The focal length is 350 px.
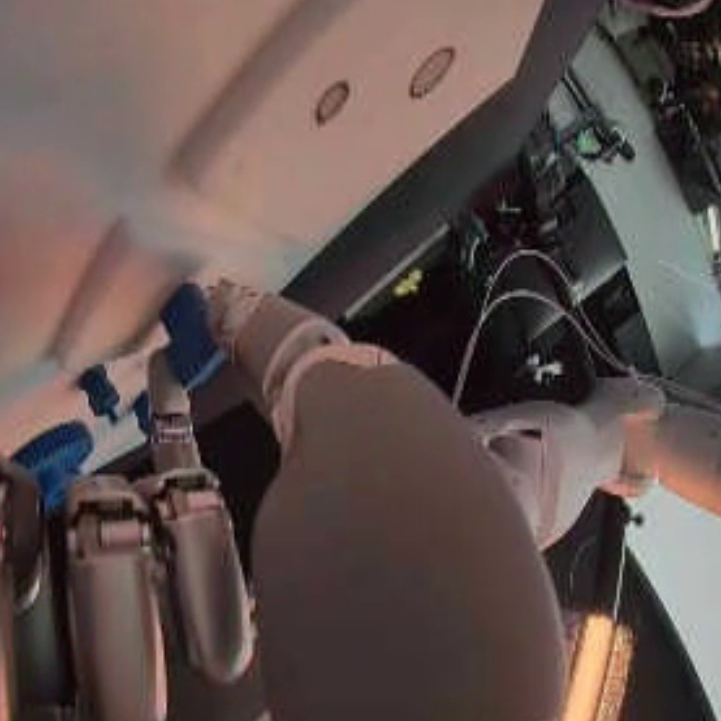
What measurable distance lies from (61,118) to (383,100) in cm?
10.5

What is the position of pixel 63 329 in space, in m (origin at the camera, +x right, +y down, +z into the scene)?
(-0.087, -0.012, 0.080)

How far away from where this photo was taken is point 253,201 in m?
0.115

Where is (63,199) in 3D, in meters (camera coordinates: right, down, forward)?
(-0.059, -0.031, 0.054)

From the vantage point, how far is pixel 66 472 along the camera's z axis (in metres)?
0.128

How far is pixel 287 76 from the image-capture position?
0.077 metres

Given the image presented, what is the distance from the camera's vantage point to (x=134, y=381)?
16.2 cm

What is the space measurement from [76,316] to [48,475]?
88 millimetres

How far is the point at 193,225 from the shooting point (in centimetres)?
10.0

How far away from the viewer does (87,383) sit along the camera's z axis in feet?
0.379

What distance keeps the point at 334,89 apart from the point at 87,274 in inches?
3.21

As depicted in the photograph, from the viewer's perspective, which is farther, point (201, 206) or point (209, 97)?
point (201, 206)

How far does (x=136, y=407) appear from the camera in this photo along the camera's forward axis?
7.43 inches

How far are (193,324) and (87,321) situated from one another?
3.6 cm

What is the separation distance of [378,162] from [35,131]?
151 millimetres

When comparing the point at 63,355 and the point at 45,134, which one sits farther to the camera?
the point at 63,355

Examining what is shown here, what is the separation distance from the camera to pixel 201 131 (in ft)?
0.250

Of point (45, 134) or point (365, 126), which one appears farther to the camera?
point (365, 126)

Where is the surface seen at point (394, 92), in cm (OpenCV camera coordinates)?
(1.7, -7.8, 12.0)

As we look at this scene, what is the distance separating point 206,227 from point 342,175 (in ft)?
0.224

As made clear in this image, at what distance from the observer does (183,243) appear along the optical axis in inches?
4.06

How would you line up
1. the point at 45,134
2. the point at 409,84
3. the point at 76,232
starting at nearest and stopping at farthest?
the point at 45,134
the point at 76,232
the point at 409,84

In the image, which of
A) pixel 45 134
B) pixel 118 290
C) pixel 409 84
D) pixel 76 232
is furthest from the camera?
pixel 409 84
